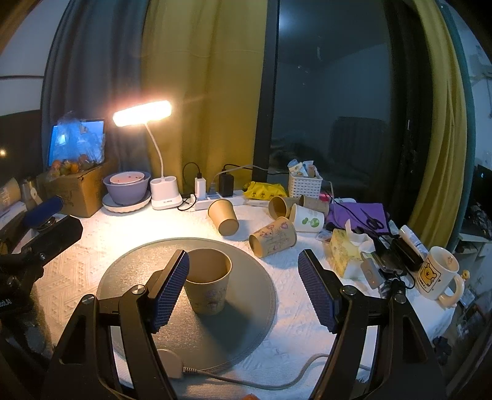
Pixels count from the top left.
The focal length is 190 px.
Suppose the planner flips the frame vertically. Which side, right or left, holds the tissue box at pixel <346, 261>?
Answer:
right
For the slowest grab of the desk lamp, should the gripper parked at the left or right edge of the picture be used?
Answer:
right
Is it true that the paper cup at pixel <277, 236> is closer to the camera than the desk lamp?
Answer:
yes
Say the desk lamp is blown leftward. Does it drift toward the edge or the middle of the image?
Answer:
the edge
